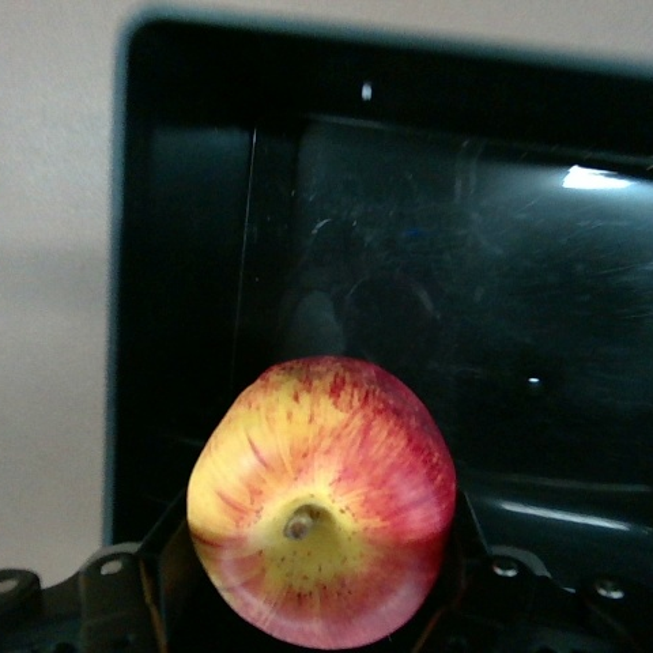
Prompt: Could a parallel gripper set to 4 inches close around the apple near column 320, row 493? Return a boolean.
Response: True

